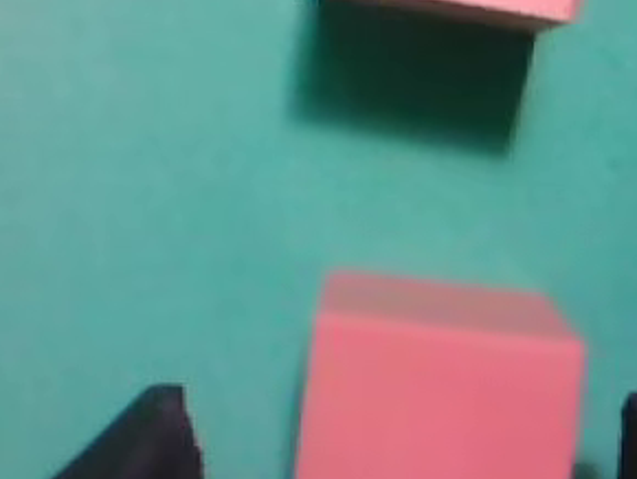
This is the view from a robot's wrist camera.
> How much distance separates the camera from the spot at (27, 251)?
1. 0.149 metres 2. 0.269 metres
1. 0.149 metres
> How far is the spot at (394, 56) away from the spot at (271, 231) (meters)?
0.029 metres
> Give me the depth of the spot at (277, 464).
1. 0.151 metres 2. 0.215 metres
1. 0.151 metres
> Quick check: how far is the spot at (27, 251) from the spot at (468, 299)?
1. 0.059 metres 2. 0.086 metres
1. 0.059 metres
